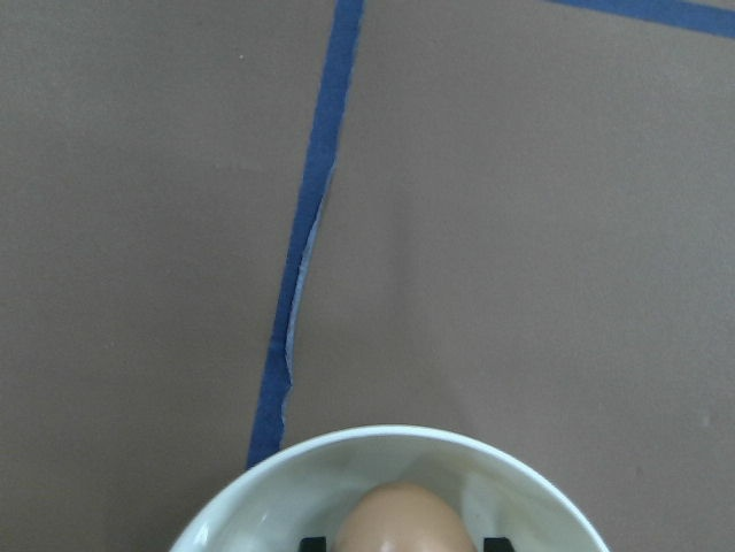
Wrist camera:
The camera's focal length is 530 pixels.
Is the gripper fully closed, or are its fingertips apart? Open, fingertips apart
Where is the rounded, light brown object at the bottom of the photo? The egg-like object is in the white bowl.
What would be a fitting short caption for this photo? Brown egg in a white bowl on a taped surface
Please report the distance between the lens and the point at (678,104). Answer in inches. 7.2
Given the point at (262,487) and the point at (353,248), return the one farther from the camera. point at (353,248)
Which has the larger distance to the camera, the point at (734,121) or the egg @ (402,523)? point at (734,121)
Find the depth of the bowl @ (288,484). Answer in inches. 6.4
